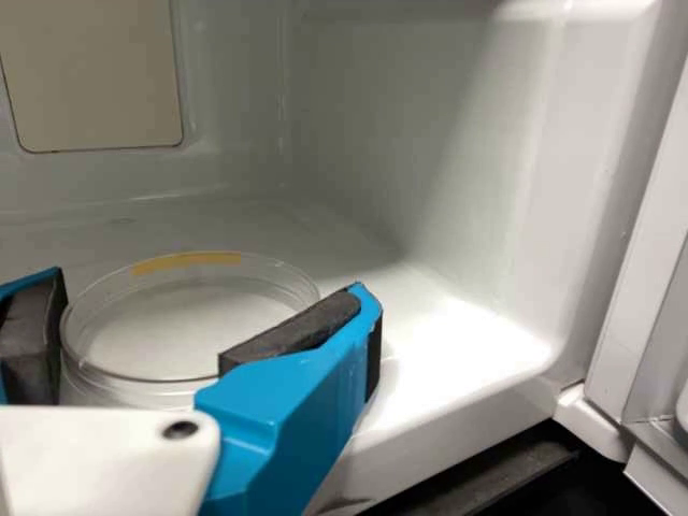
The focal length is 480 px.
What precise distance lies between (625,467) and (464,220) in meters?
0.121

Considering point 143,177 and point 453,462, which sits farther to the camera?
point 143,177

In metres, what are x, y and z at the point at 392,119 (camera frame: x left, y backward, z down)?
(-0.029, -0.270, -0.075)

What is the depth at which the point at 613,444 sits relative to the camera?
195mm

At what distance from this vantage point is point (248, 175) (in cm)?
38.7

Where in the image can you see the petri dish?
(177, 334)

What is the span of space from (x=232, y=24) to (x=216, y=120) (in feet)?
0.222

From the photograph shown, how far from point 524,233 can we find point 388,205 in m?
0.103

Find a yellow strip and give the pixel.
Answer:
(185, 261)

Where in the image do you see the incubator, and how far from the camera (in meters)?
(462, 194), 0.228 meters

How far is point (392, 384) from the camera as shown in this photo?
0.602ft

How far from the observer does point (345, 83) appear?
306 mm

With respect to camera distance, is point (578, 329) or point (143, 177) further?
point (143, 177)

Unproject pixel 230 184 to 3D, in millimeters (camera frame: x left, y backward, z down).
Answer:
(87, -385, -55)

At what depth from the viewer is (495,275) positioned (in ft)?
0.714

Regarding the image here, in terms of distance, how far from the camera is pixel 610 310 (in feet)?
0.606

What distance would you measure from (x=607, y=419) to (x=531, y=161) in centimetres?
11.0

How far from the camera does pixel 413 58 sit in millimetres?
246

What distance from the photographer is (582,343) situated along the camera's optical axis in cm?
19.8

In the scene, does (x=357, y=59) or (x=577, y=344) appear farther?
(x=357, y=59)
